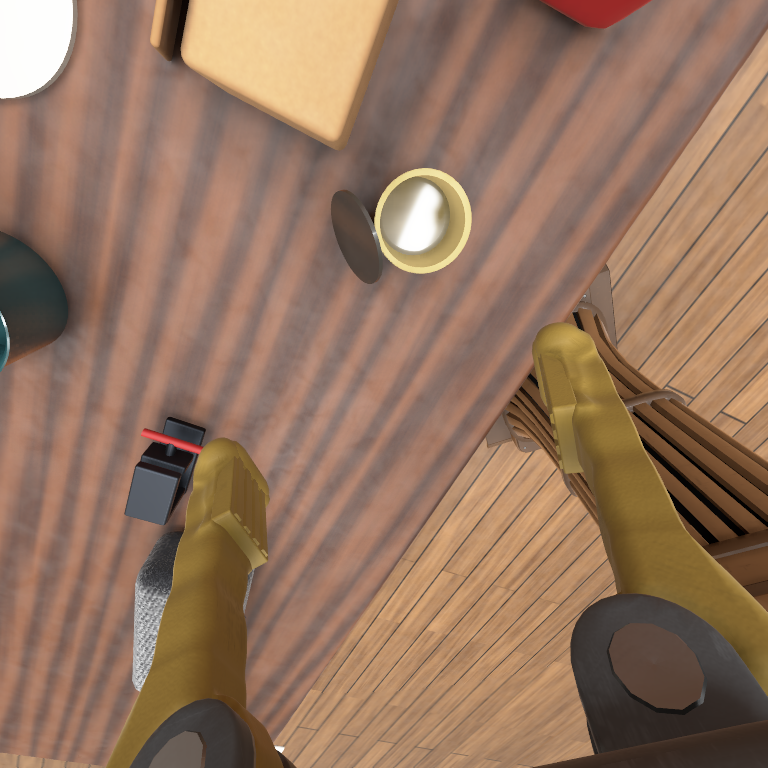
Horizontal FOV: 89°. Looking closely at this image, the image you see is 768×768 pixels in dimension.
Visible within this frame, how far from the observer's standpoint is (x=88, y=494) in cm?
56.5

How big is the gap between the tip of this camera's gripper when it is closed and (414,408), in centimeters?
38.7

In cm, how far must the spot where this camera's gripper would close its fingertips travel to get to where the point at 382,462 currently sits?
43.6

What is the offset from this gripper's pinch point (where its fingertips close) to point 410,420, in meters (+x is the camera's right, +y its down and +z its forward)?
(0.034, 0.038, 0.393)

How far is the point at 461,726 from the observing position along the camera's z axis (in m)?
2.55

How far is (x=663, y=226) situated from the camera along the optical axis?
1.17 metres

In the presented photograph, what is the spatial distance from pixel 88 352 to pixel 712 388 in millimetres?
1848

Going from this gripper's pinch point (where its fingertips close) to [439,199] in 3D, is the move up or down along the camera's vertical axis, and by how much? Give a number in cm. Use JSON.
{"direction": "up", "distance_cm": 20.2}

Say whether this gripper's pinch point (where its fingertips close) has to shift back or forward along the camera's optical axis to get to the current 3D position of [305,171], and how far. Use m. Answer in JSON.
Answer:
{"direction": "forward", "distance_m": 0.254}

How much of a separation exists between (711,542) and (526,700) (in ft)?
8.60

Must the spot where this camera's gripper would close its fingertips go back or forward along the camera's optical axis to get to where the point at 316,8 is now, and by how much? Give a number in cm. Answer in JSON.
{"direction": "forward", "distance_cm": 12.4}

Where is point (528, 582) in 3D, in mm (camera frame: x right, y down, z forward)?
(708, 973, 1908)

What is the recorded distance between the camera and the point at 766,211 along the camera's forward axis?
1.16 meters

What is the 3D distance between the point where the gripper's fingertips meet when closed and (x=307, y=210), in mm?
341

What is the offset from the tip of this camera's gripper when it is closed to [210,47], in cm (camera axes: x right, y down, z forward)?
(-12.0, -24.1, 13.0)

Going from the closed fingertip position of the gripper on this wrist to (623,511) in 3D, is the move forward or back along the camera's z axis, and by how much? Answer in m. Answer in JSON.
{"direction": "back", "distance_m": 0.070}

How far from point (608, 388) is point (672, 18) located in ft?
1.51

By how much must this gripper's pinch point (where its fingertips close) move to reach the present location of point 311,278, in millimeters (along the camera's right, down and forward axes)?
(-83, -130, 302)

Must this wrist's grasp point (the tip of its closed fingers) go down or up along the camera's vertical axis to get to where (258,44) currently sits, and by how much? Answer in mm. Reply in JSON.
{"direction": "up", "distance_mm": 243}

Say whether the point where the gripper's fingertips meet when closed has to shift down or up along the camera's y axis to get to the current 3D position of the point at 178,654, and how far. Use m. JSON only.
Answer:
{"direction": "down", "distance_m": 0.039}
